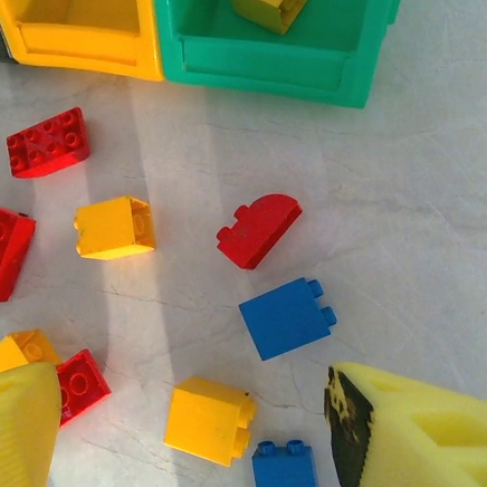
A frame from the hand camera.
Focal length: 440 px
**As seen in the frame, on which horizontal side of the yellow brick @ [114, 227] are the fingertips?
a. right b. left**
a.

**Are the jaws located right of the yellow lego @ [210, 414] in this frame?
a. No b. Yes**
a.

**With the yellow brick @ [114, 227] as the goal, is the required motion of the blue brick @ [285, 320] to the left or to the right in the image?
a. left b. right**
a.

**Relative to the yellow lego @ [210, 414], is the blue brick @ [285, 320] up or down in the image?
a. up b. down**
a.

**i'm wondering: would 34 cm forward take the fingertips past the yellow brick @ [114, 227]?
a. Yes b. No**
a.

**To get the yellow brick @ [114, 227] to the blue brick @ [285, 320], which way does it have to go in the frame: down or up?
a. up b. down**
b.

